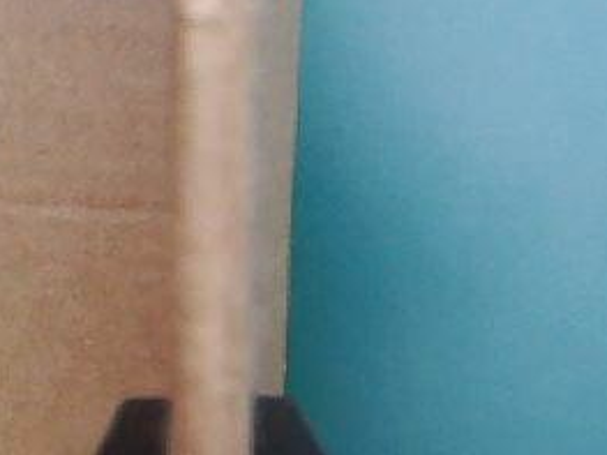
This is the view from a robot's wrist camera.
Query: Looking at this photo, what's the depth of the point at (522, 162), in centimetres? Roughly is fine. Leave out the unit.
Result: 25
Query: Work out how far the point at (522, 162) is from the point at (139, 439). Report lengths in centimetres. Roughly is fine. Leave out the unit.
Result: 15
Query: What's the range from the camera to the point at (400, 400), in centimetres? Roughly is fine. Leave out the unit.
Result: 25
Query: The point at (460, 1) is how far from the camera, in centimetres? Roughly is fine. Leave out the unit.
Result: 24
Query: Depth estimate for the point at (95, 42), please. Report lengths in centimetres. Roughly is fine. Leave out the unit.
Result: 17
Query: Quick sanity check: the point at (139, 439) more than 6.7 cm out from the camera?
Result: yes
